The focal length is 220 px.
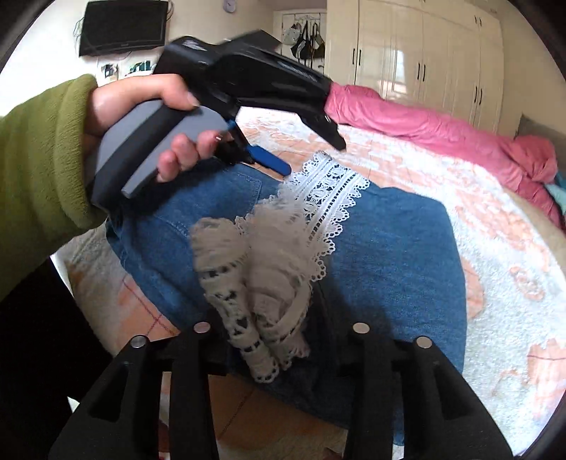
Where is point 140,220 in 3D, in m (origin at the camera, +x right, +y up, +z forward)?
(-0.115, 0.011, 0.150)

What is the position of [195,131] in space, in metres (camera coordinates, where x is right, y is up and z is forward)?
(-0.057, 0.068, 0.125)

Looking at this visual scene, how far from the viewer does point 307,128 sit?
21.59 inches

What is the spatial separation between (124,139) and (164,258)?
0.085 meters

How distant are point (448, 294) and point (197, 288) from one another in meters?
0.173

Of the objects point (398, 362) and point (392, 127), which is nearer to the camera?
point (398, 362)

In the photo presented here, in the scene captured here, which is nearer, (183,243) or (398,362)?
(398,362)

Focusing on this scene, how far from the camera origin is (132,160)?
0.100 metres

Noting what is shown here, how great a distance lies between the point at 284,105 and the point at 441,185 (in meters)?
0.335

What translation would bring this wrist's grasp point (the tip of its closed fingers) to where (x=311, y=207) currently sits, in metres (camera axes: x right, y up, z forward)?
(0.023, 0.057, 0.044)

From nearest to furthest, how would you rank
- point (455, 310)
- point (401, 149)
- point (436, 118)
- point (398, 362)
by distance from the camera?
point (398, 362), point (455, 310), point (401, 149), point (436, 118)

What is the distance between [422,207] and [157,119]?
0.765ft

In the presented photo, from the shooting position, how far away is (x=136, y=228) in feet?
0.473

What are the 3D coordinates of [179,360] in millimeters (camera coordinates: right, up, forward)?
(-34, -43, 58)

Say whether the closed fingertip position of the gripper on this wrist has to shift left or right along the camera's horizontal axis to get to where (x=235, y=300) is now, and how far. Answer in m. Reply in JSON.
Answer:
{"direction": "left", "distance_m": 0.019}

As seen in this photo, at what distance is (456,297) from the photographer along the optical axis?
11.6 cm

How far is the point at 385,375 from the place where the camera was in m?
0.051

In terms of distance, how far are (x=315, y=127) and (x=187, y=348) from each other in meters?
0.170

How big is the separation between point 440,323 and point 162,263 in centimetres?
18.9

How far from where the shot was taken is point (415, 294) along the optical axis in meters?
0.120

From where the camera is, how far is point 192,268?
134 mm

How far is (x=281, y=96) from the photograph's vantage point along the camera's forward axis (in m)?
0.131

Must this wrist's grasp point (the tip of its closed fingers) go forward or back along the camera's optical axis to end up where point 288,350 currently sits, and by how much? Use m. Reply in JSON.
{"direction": "back", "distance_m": 0.044}

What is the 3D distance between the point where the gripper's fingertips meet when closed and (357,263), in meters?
0.054

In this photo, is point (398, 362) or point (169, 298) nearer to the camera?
point (398, 362)

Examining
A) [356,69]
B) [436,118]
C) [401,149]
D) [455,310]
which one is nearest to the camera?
[455,310]

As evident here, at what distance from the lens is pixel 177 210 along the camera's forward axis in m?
0.172
